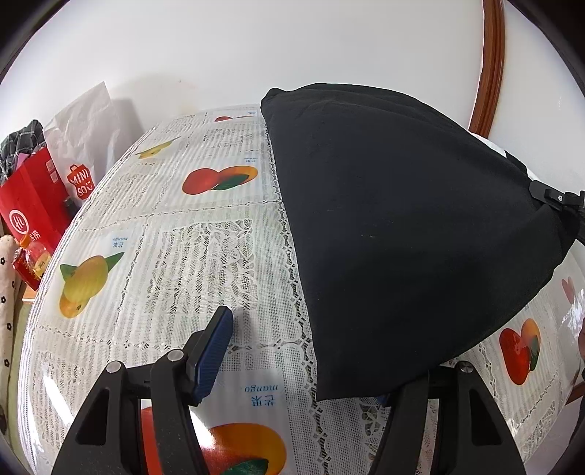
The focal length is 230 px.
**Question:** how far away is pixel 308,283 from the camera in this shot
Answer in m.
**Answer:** 0.094 metres

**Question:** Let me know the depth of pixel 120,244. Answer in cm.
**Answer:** 15.6 centimetres

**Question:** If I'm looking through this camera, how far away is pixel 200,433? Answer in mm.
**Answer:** 75 millimetres

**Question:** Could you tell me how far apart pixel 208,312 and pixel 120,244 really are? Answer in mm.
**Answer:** 113 millimetres

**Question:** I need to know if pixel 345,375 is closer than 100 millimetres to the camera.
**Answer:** Yes

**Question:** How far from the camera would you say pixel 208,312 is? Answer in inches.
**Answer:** 4.8 inches

